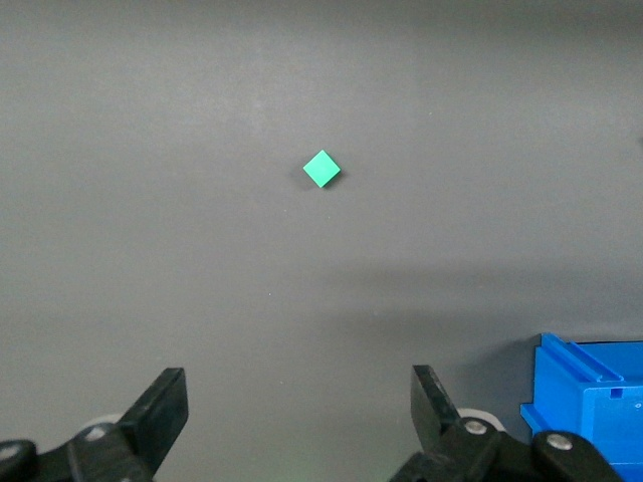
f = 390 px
<question>At what distance from the camera does the spot at (403,409) appear in m? Just the number.</question>
<answer>0.603</answer>
<question>From the camera, how far is the spot at (234,252) in m? Just the number.</question>
<answer>0.566</answer>
<question>Along the viewing direction, how far away is the spot at (531,358) in m? Just the number.</question>
<answer>0.587</answer>
<question>What distance is the spot at (519,40) from the camera at in m? Just the number.</question>
<answer>0.507</answer>
<question>camera to the spot at (167,243) distance pls
Measure in m. Just the number.</question>
<answer>0.565</answer>
<question>Along the viewing direction, how far away is the spot at (30,97) in m? Just the number.</question>
<answer>0.530</answer>
<question>Give me the depth of the spot at (484,265). Measure in m. Just the number.</question>
<answer>0.562</answer>
